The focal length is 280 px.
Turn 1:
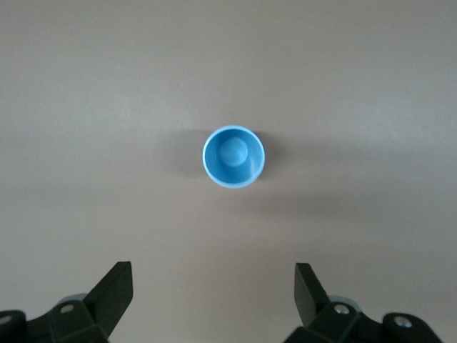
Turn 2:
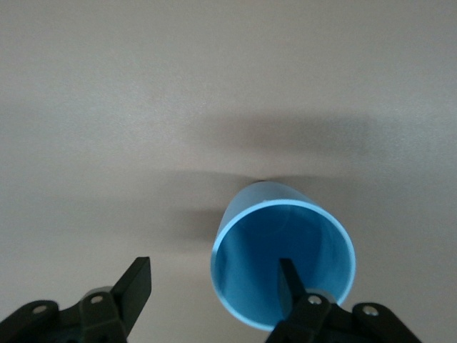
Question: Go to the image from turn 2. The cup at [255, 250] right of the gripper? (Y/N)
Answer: Y

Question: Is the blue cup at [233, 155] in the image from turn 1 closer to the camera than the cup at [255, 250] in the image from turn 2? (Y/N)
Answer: N

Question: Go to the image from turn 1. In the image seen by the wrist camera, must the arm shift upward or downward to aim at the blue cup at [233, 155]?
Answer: Up

